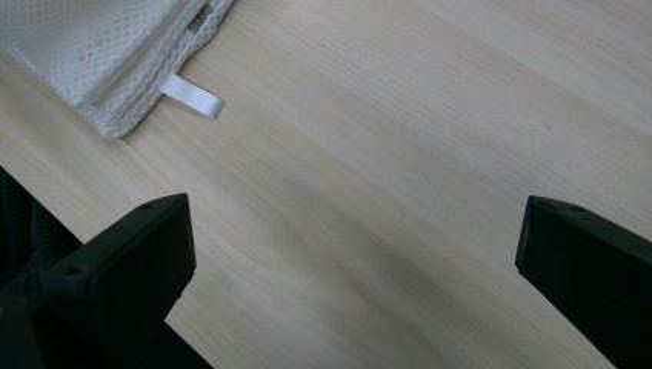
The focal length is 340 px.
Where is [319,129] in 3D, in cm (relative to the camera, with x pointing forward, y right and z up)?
(15.6, -0.3, 2.5)

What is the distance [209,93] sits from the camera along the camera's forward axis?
0.548 ft

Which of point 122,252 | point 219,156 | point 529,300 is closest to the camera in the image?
point 122,252

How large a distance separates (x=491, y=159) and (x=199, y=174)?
13.4 cm

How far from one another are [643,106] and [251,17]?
7.05 inches

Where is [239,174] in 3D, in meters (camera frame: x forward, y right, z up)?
(0.160, -0.041, 0.005)

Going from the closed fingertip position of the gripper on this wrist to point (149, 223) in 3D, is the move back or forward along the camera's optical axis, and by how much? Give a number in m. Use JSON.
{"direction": "back", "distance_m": 0.039}

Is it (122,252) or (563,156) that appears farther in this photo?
(563,156)

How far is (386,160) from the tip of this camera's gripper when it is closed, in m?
0.045

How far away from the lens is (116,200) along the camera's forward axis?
0.552 feet

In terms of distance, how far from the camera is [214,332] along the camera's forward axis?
0.151 metres

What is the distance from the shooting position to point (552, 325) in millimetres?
131

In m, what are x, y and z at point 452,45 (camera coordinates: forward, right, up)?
(0.152, 0.058, 0.063)

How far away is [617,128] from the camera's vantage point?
136 mm

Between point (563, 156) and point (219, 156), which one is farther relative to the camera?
point (219, 156)

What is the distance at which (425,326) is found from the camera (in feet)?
0.452

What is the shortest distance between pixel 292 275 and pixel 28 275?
16.4 cm

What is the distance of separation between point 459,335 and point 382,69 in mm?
120

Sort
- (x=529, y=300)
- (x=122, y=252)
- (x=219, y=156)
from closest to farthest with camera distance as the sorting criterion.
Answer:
(x=122, y=252) < (x=529, y=300) < (x=219, y=156)

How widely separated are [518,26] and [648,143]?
7.1 cm

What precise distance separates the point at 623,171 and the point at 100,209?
238 millimetres

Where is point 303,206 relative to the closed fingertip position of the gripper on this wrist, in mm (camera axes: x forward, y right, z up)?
(40, -19, -4)

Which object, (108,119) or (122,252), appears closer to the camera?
(122,252)

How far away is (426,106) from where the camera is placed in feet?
0.492

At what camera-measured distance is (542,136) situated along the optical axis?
0.141 meters

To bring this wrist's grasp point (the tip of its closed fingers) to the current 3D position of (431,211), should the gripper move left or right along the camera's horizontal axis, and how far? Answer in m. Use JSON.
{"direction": "right", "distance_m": 0.037}

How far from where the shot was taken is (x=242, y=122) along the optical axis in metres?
0.163
